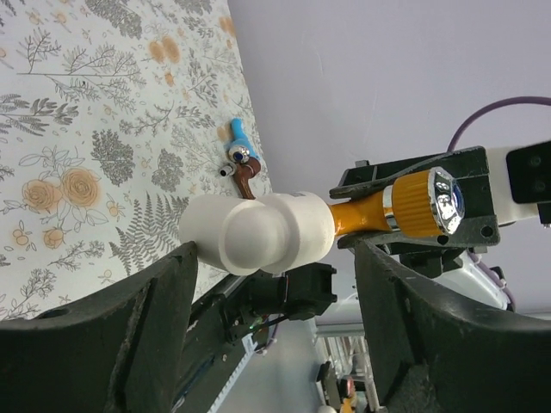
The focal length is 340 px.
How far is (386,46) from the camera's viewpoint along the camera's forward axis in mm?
709

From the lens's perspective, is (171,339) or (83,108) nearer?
(171,339)

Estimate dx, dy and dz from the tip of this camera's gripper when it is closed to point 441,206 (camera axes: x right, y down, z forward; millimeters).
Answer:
(88, -20, 30)

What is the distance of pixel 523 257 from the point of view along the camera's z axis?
723 millimetres

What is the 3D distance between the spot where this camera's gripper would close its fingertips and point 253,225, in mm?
15

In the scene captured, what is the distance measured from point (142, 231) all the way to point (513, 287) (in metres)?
0.778

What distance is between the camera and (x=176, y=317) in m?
0.116

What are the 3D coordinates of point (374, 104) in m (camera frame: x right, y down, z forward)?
(0.206, -0.227, 0.740)

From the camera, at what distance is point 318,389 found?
835 millimetres

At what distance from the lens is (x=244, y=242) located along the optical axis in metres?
0.150

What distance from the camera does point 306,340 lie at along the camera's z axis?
82.6 centimetres

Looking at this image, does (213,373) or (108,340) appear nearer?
(108,340)

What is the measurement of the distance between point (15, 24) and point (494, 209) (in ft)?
1.411

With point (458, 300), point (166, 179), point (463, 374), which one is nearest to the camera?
point (463, 374)

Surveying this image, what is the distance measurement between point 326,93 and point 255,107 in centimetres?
17.6

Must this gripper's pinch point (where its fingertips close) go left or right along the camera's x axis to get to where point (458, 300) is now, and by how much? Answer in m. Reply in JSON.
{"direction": "right", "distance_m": 0.047}

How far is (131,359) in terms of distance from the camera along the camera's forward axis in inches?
3.21

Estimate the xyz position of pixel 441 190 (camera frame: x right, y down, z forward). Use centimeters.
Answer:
(8.6, -0.9, 18.0)

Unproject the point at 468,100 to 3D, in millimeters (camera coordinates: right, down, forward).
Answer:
(383, -219, 681)

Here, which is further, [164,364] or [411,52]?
[411,52]

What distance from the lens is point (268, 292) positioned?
0.561 metres

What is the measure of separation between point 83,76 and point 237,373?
45.1 cm

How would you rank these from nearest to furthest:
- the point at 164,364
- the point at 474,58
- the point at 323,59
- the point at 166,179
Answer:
the point at 164,364, the point at 166,179, the point at 474,58, the point at 323,59

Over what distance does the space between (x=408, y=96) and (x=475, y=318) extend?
736 millimetres

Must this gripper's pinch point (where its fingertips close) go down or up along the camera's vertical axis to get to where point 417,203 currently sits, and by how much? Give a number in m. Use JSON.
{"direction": "up", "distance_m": 0.022}

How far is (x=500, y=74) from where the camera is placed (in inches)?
25.75

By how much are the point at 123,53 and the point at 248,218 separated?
14.62 inches
